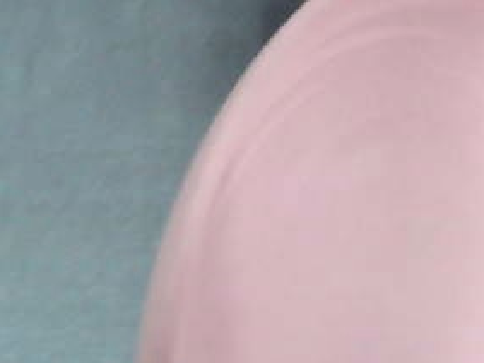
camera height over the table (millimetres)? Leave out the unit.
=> 373
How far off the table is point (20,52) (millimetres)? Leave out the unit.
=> 0
